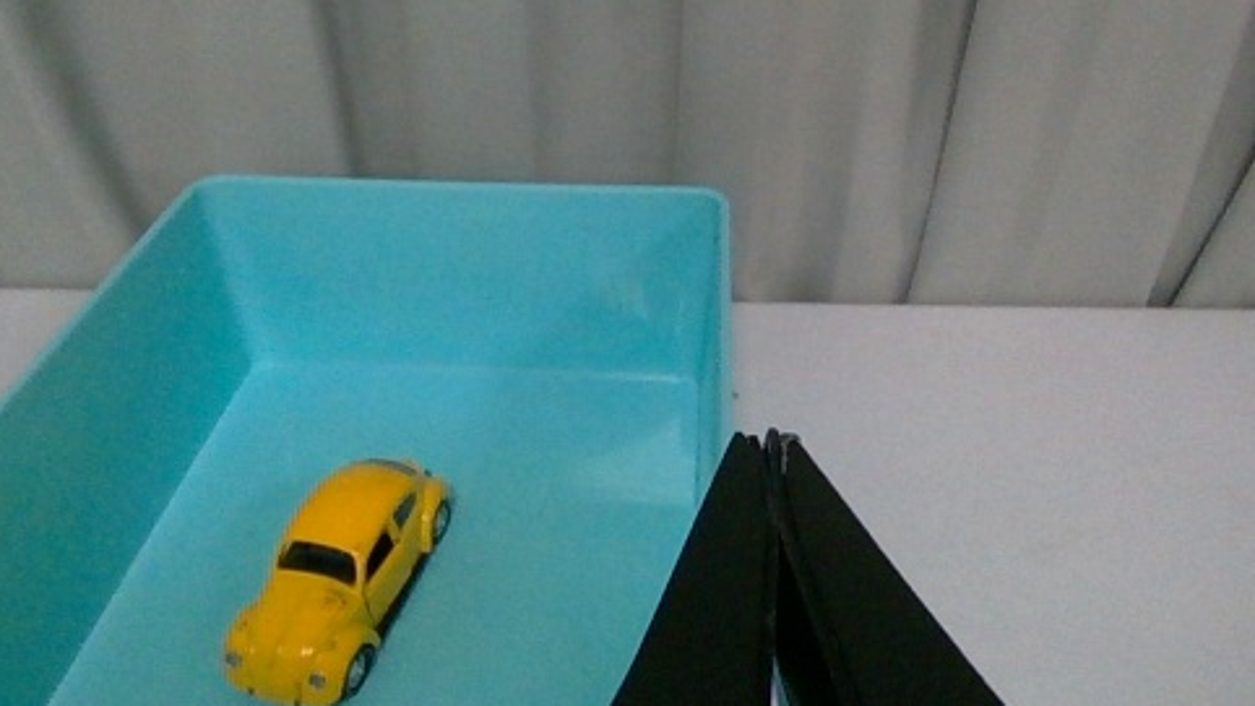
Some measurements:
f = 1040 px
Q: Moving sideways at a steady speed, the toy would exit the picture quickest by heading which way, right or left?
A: left
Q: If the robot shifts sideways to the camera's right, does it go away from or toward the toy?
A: away from
